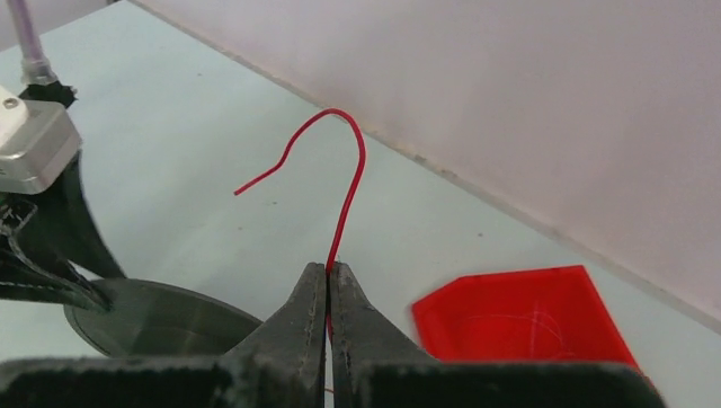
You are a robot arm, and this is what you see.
<question>Find the distance between the surface at (x=222, y=132) and the camera. Use mm. Tell me briefly.</question>
<answer>Maybe 688 millimeters.</answer>
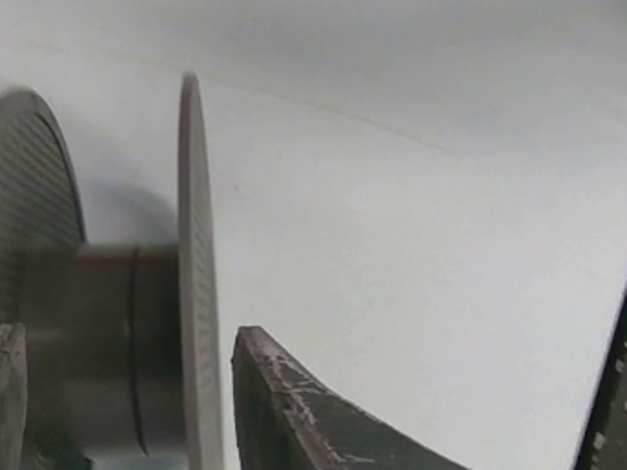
<question>Find the distance between the surface at (x=164, y=407) and the camera. Use mm. Tell me briefly.</question>
<answer>Maybe 267 millimeters.</answer>
